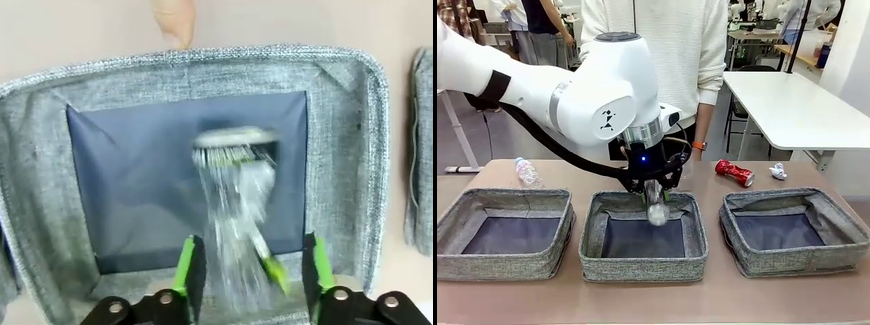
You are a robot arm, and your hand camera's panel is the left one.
the can at column 235, row 184 vs the point at column 107, row 66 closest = The point at column 107, row 66
camera depth of the point at column 398, row 130 = 294 mm
measured distance the can at column 235, row 184 to the point at column 213, row 250 = 68 mm
